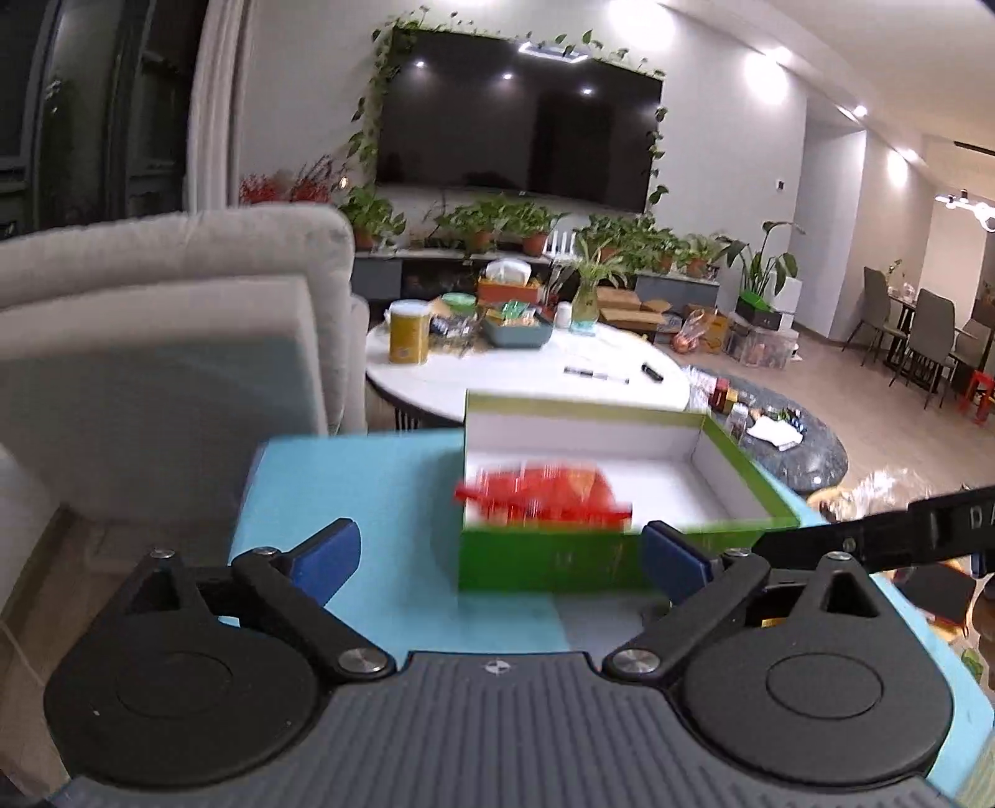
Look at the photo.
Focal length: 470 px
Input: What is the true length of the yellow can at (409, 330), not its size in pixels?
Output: ~134 mm.
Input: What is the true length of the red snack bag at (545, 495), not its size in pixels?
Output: ~111 mm.
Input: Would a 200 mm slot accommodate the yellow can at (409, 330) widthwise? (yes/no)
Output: Yes.
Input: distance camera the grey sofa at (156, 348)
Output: ~351 mm.
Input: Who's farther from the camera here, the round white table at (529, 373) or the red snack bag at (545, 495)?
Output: The round white table.
